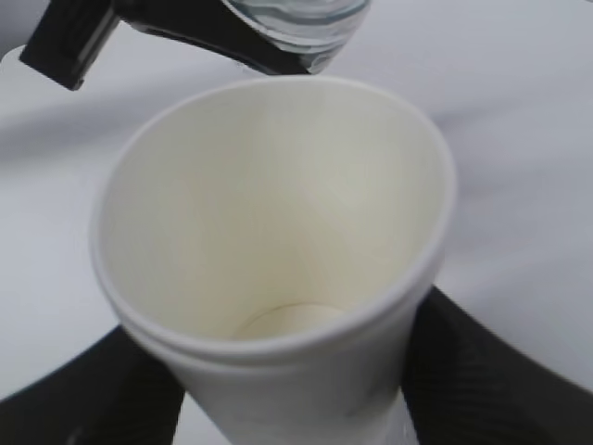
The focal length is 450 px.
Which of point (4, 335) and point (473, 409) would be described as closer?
point (473, 409)

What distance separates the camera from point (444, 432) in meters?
0.092

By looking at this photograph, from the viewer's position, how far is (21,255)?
29.8 centimetres

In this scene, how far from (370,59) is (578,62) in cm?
17.3

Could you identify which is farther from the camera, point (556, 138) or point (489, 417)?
point (556, 138)

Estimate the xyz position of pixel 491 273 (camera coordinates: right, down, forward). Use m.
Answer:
(0.099, 0.035, 0.235)

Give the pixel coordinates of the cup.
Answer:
(270,205)

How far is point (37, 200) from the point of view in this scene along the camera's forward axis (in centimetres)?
34.1

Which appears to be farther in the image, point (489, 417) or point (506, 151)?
point (506, 151)

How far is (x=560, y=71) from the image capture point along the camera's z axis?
0.368 m

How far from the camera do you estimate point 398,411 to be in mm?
188

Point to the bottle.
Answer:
(296, 22)

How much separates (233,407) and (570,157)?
28.5 cm

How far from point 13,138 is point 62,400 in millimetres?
425

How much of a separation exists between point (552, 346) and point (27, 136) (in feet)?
1.427

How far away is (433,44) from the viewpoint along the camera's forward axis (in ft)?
1.444

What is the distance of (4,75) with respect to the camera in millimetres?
531

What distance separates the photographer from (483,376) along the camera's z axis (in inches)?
3.02

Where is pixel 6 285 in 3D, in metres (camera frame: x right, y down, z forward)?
(-0.178, 0.048, 0.280)
